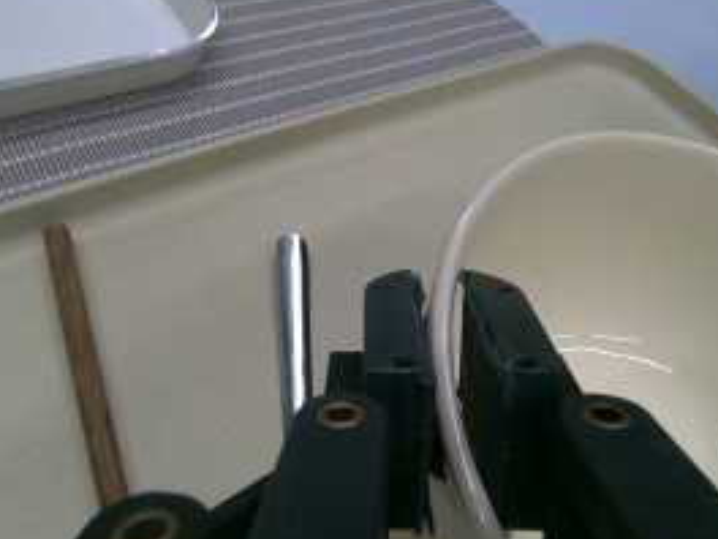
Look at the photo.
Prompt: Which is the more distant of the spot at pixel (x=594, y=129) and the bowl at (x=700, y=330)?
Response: spot at pixel (x=594, y=129)

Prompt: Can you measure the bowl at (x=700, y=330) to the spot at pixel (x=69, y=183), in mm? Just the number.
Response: 177

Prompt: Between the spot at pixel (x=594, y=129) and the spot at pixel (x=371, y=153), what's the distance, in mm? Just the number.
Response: 111

